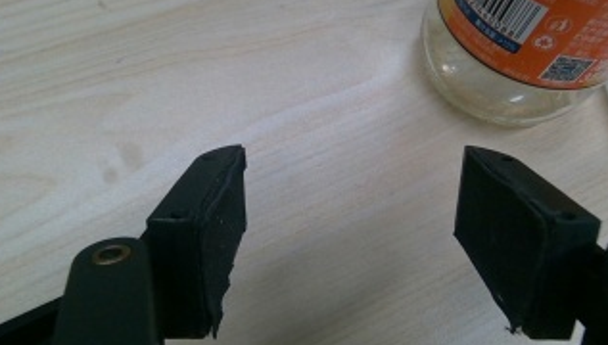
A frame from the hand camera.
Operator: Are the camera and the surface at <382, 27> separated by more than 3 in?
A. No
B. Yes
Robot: B
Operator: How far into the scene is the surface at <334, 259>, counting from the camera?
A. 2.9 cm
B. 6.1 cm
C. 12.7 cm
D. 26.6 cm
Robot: C
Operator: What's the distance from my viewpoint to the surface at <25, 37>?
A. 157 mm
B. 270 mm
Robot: A
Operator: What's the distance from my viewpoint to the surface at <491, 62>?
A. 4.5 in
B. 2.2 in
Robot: A
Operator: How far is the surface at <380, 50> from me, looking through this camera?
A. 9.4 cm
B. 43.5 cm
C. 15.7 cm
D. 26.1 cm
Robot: C
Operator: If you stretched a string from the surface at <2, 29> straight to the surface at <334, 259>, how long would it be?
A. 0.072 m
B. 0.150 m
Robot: B
